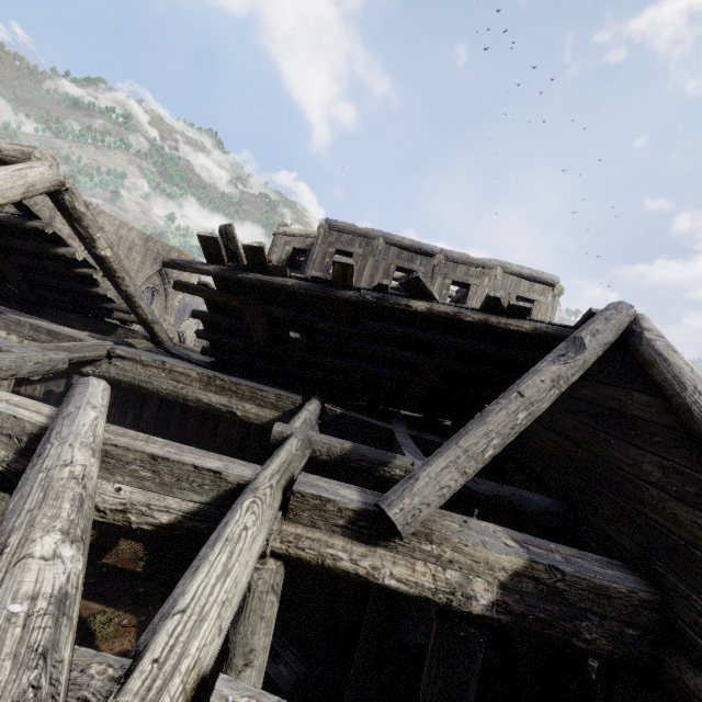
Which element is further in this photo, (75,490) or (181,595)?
(75,490)

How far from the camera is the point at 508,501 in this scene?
5.33m

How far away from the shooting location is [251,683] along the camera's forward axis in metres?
3.77

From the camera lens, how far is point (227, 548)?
2393 millimetres

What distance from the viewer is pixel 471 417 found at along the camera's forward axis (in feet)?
29.3

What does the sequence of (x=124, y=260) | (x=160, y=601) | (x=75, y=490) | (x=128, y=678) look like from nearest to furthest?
(x=128, y=678), (x=75, y=490), (x=160, y=601), (x=124, y=260)

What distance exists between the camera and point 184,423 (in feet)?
34.7

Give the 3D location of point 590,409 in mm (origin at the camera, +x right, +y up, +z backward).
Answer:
(3849, -942, -5637)

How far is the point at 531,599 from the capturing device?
3.66m

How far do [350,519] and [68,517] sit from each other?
8.36 feet

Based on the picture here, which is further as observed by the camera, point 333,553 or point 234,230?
point 234,230

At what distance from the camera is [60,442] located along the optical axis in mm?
2693

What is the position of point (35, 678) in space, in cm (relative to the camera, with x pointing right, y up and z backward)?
(-104, -108, -116)

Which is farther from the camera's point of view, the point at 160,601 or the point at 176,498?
the point at 160,601

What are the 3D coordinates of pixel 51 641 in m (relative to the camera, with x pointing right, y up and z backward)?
(-1.11, -1.07, -1.30)

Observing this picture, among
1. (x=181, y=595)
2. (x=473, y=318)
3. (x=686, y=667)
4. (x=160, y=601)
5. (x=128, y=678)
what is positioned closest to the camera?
(x=128, y=678)

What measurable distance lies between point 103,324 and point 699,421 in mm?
12889

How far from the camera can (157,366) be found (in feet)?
25.5

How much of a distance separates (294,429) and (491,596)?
3.30 meters

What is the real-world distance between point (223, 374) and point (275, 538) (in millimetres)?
4947

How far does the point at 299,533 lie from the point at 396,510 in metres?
1.09

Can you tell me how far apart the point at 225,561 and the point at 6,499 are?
12.3 m

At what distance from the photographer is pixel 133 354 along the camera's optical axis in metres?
7.77
